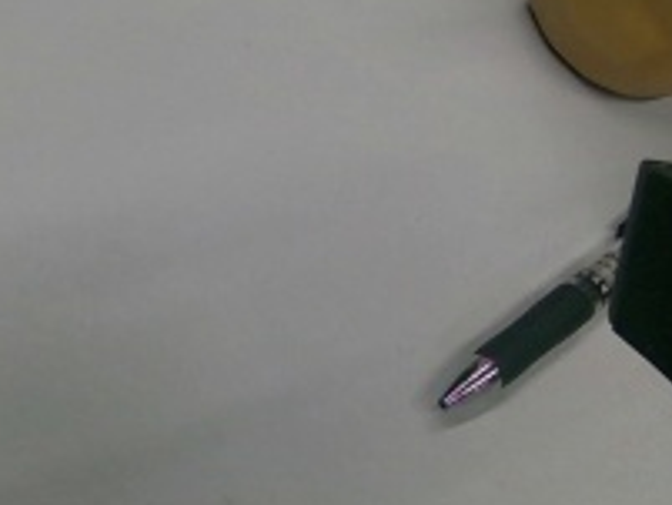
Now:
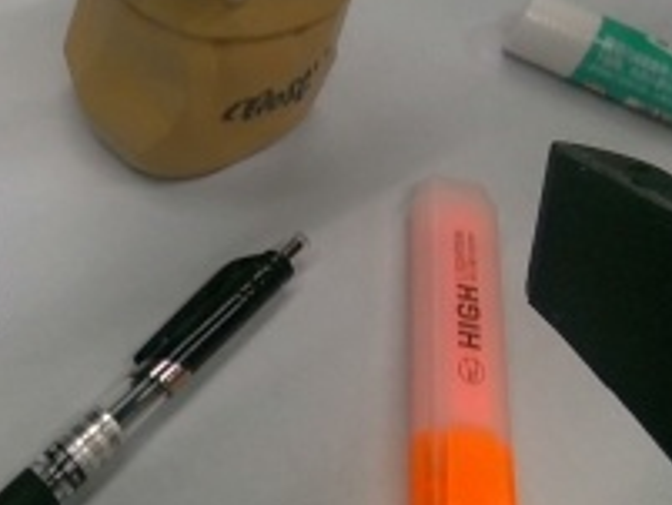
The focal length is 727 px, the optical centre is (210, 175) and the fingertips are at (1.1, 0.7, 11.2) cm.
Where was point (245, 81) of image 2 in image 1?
out of view
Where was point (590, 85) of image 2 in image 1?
out of view
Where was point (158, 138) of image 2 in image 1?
[644, 55]
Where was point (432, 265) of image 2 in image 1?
out of view
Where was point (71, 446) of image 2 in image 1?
[603, 273]
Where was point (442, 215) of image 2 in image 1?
out of view
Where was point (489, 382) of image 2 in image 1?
out of view
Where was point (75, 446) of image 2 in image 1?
[604, 275]
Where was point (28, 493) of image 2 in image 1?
[571, 298]
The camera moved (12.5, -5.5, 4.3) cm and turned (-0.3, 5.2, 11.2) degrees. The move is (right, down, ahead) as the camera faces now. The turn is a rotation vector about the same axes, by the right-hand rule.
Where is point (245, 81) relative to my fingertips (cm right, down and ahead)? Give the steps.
In image 1: out of view, so can't triangulate
Estimated depth ~ 19.3 cm
Right of the camera = (x - centre x) * depth / focal length = (245 - 210) * 19.3 / 727 = 0.9 cm
Down from the camera = (y - centre y) * depth / focal length = (81 - 175) * 19.3 / 727 = -2.5 cm
Offset = (right, down, depth) - fingertips = (0.9, -2.5, 19.3) - (1.1, 0.7, 11.2) = (-0.2, -3.2, 8.1) cm
Between the fingers? no
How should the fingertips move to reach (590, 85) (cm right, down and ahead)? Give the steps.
In image 1: out of view, so can't triangulate
Estimated depth ~ 26.5 cm
Right of the camera = (x - centre x) * depth / focal length = (590 - 210) * 26.5 / 727 = 13.9 cm
Down from the camera = (y - centre y) * depth / focal length = (85 - 175) * 26.5 / 727 = -3.3 cm
Offset = (right, down, depth) - fingertips = (13.9, -3.3, 26.5) - (1.1, 0.7, 11.2) = (12.8, -4.0, 15.3) cm
Between the fingers? no
